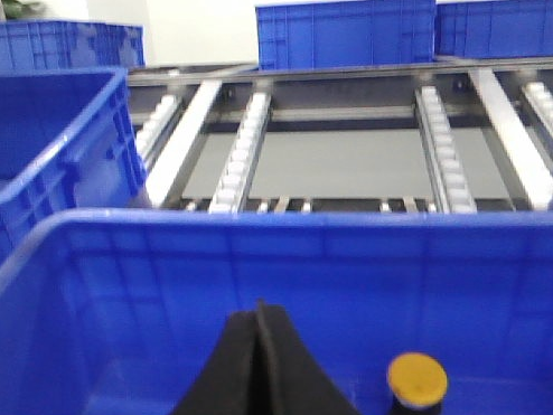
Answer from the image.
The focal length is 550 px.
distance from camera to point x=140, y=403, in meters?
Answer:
I'd estimate 0.462 meters.
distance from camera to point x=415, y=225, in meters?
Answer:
I'd estimate 0.382 meters.
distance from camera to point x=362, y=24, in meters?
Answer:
I'd estimate 1.376 meters.
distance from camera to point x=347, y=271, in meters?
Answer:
I'd estimate 0.409 meters.
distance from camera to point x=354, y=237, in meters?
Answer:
I'd estimate 0.392 meters.
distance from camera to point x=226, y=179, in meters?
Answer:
I'd estimate 0.770 meters.
